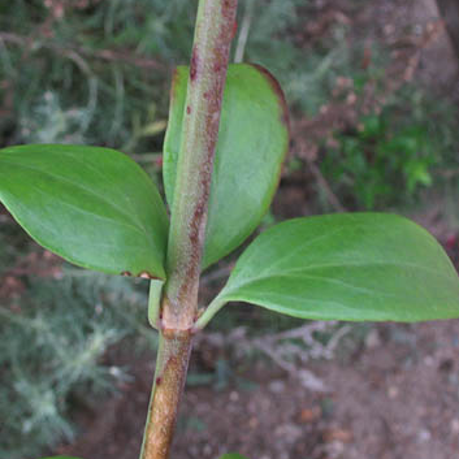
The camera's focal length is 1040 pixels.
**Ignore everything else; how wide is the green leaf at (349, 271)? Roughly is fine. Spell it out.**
two centimetres

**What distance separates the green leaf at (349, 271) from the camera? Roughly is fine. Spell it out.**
twenty-one centimetres

